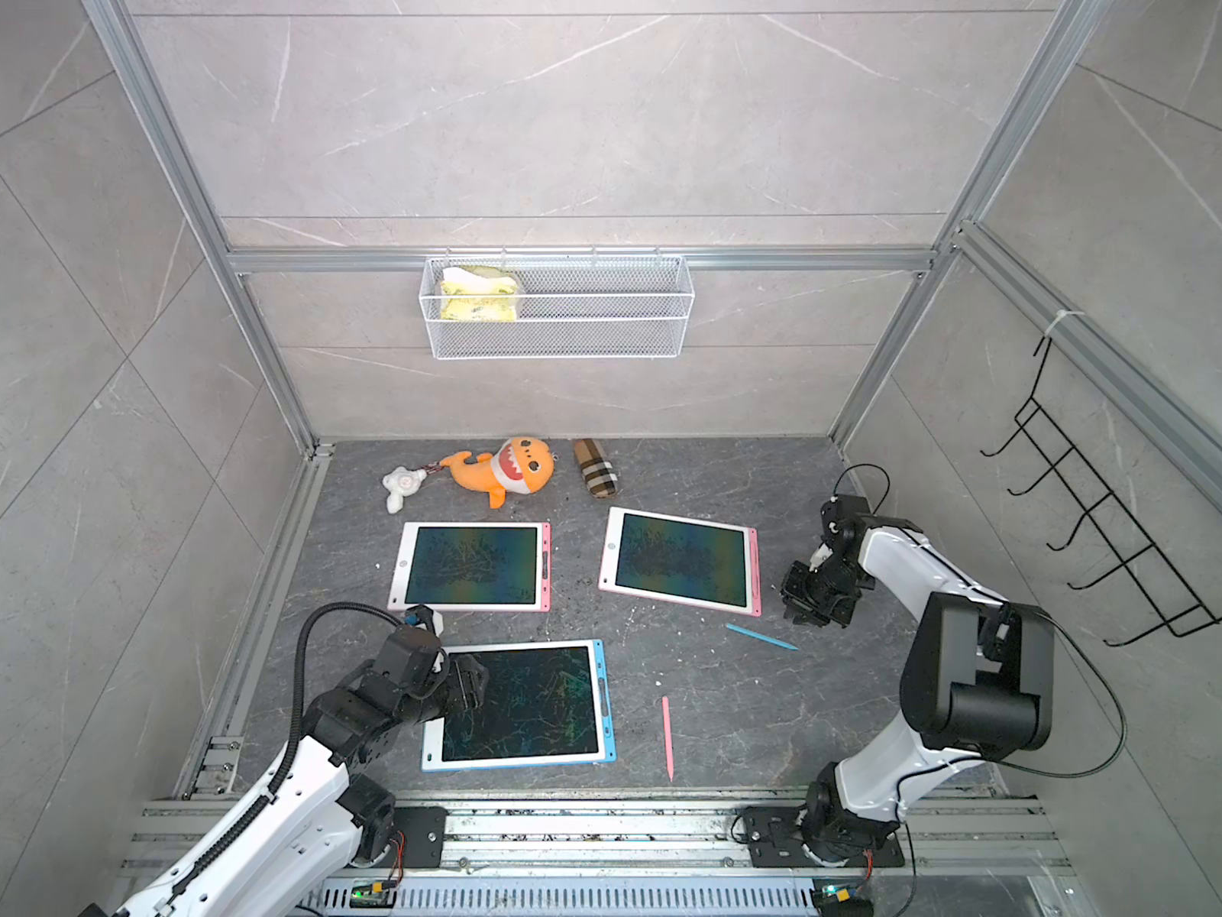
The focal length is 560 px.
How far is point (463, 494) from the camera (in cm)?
113.3
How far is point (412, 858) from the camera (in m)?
0.729
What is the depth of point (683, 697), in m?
0.872
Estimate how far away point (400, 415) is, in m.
1.216
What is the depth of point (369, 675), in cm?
61.6
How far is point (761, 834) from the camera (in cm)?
74.7
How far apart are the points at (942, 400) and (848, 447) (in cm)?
30.2
